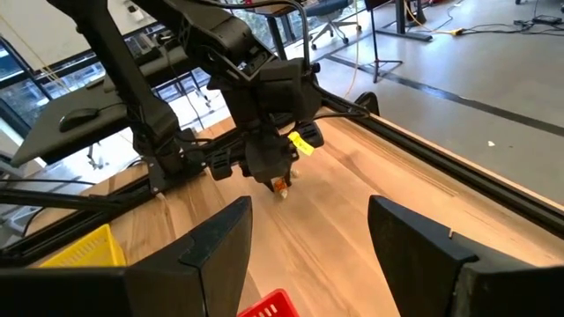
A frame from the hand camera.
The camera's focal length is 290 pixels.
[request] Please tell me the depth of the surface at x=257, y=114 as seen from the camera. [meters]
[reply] It's roughly 0.39 meters from the lens.
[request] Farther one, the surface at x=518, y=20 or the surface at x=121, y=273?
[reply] My answer is the surface at x=518, y=20.
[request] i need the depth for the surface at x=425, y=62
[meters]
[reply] Depth: 2.47 meters.
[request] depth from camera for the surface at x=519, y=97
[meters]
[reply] Its depth is about 1.78 meters.
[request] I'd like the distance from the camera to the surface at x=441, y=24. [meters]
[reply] Looks like 3.00 meters.
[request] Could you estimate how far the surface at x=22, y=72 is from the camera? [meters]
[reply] Roughly 2.68 meters.
